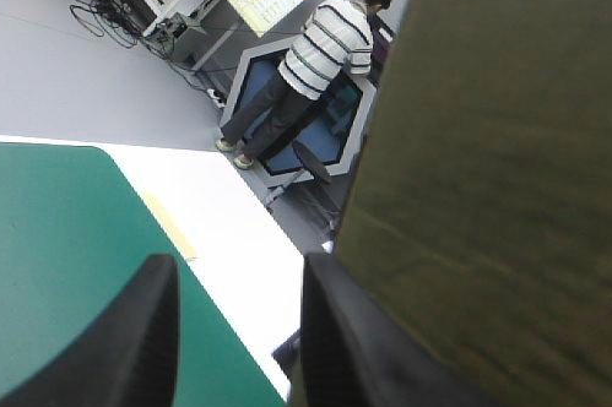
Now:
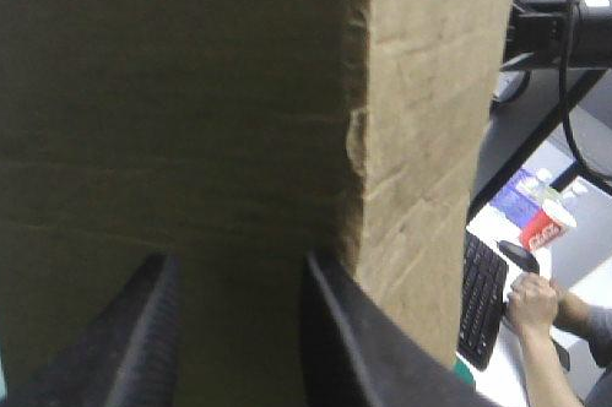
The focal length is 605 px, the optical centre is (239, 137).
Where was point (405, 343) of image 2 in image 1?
on the gripper
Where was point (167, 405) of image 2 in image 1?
on the gripper
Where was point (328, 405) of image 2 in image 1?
on the gripper
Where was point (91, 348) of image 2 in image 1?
on the gripper
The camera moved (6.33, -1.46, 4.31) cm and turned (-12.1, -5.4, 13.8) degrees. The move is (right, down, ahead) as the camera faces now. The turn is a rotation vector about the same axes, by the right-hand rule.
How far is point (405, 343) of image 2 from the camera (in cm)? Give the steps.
In image 1: it moves with the camera, so can't triangulate
Depth ~ 8.4 cm
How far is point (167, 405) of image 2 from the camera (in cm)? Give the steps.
In image 1: it moves with the camera, so can't triangulate
Depth ~ 10.4 cm
